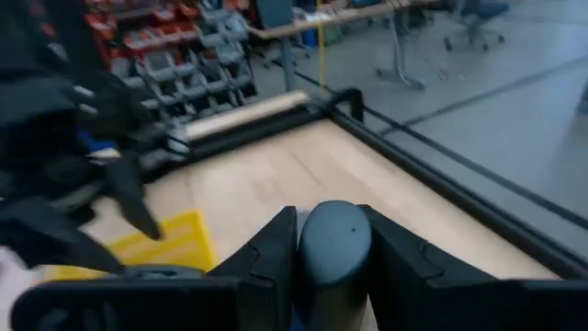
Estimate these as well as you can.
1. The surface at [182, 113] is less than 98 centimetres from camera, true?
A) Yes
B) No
B)
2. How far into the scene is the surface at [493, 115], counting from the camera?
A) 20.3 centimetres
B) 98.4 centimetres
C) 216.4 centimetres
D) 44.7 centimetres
C)
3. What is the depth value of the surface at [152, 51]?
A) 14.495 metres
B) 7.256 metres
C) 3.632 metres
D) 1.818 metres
D)
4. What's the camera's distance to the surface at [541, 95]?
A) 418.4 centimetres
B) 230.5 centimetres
B)
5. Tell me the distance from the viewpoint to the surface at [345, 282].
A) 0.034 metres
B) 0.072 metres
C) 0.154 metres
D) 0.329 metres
B)
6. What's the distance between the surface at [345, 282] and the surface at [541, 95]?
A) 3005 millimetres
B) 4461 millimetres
A)
